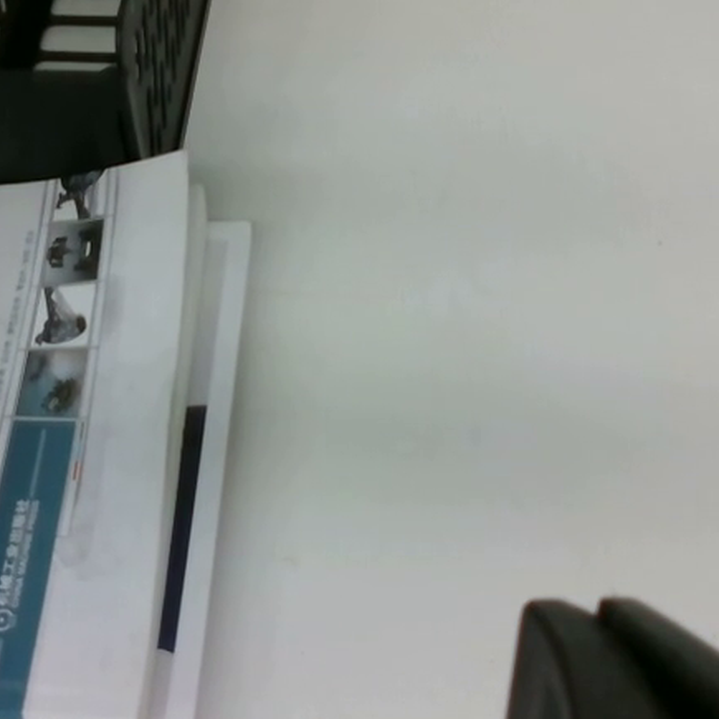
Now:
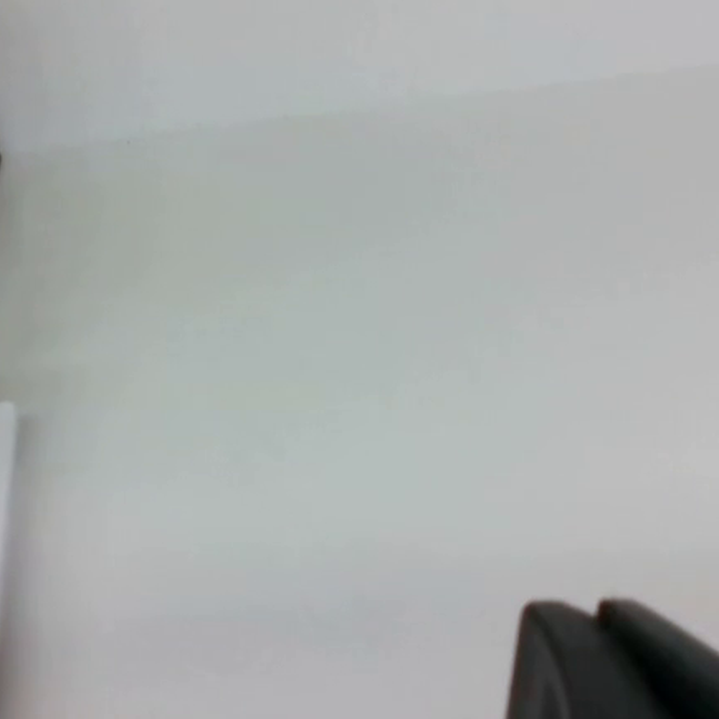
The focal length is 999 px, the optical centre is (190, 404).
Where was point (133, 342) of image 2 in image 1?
[367, 151]
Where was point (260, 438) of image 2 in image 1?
[485, 295]
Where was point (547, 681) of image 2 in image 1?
on the gripper
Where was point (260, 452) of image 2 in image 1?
[483, 310]
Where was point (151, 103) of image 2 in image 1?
out of view
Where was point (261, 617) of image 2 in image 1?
[461, 490]
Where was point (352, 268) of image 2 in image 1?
[617, 95]
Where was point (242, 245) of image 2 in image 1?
[499, 39]
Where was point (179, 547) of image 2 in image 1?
[391, 402]
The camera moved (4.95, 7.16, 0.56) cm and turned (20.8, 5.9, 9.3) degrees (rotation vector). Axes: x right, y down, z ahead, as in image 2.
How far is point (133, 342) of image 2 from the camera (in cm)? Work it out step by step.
In image 1: (367, 151)
Lens distortion: small
With the camera's turn undone = (367, 151) rotated by (-20.8, -5.9, -9.3) degrees = (246, 503)
Parallax in y = 503 − 342 = 161 px
Pixels from centre = 503 − 404 = 99 px
Depth = (focal length × move down − pixels from centre × move ahead) / parallax = (999 × 7.16 − 99 × 0.56) / 161 = (7152.84 − 55.44) / 161 = 7097.4 / 161 = 44.1 cm
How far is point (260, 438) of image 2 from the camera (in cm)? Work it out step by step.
In image 1: (485, 295)
Lens distortion: small
With the camera's turn undone = (485, 295) rotated by (-20.8, -5.9, -9.3) degrees = (388, 622)
Parallax in y = 622 − 438 = 184 px
Pixels from centre = 622 − 404 = 218 px
Depth = (focal length × move down − pixels from centre × move ahead) / parallax = (999 × 7.16 − 218 × 0.56) / 184 = (7152.84 − 122.08) / 184 = 7030.76 / 184 = 38.2 cm
